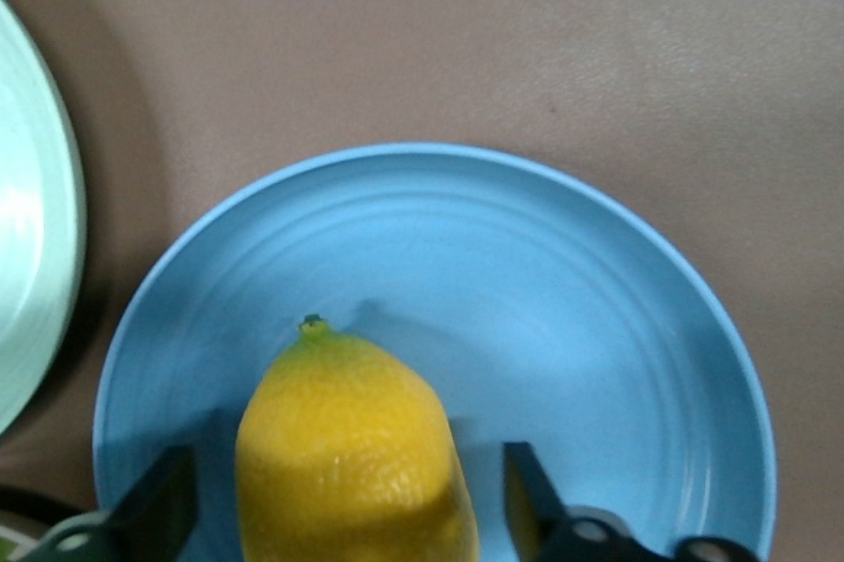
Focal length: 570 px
Q1. To line the gripper up with the blue plate at (605,320) along the image's horizontal axis, should it move left or right?
A1. right

Q2. Does the distance from the fingertips to the yellow lemon, in a straight line, come to more than 70mm?
A2. no

Q3. Starting from the yellow lemon, which way in the image do you go to reach the blue plate at (605,320): up or down?
A3. up

